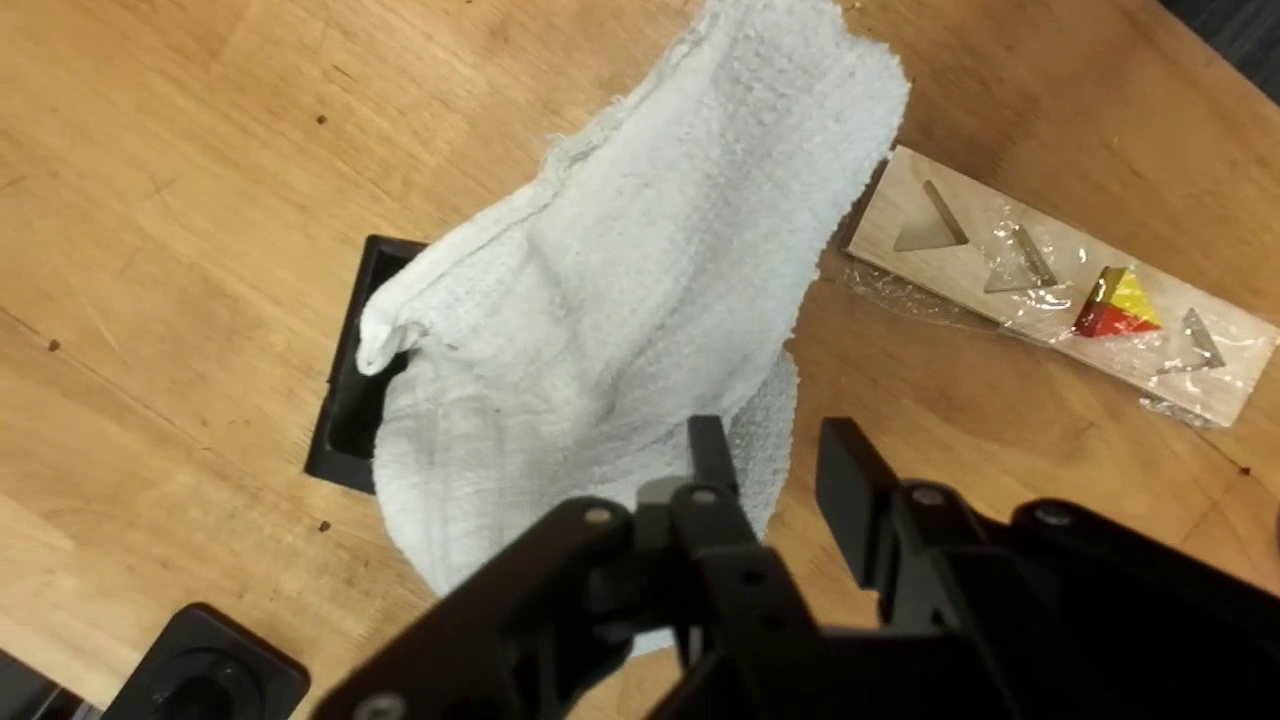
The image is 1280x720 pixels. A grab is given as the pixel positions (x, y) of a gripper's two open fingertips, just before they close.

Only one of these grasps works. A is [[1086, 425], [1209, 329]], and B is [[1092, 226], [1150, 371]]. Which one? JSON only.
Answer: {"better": "B", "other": "misses"}

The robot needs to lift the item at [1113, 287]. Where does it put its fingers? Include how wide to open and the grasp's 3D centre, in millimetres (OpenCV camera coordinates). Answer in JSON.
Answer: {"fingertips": [[1090, 359], [1119, 245]], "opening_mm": 54, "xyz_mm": [216, -29, 343]}

